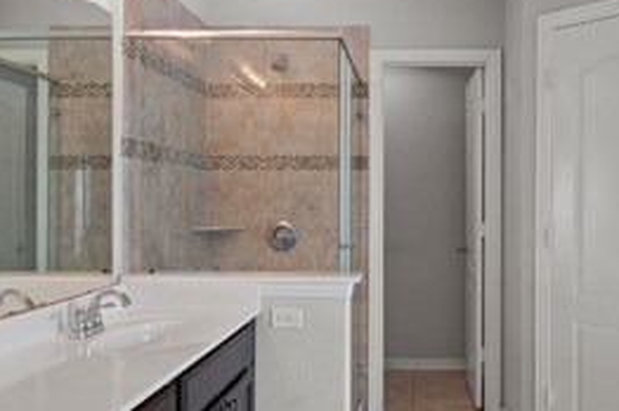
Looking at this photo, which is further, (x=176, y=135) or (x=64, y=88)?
(x=176, y=135)

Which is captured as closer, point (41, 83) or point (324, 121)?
point (41, 83)

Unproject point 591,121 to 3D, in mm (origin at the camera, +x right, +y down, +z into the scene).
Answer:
(1211, -358, 2468)

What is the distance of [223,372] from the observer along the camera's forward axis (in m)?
2.00

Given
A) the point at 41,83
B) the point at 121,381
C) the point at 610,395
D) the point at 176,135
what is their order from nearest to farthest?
the point at 121,381 → the point at 41,83 → the point at 610,395 → the point at 176,135

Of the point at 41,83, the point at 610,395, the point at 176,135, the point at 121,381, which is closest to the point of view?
the point at 121,381

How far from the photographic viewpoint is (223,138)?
11.1 ft

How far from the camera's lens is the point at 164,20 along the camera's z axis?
2898 millimetres

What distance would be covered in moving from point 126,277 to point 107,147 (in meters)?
0.49

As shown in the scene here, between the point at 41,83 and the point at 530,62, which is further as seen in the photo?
the point at 530,62

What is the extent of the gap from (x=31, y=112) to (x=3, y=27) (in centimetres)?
26

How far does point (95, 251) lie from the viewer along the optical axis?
2.30 m

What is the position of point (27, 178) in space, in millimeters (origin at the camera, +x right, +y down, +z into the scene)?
(-794, -79, 1954)

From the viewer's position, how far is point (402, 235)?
443cm

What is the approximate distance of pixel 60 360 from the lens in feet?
5.74

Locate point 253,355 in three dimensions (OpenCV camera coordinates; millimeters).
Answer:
(-186, 565, 2389)

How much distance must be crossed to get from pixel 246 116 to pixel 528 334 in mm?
1805

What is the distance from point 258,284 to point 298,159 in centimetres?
108

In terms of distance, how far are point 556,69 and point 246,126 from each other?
1608mm

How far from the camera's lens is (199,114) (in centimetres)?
323

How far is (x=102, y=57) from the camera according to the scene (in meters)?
2.30

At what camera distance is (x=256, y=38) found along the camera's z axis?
111 inches

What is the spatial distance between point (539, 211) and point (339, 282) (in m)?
1.00
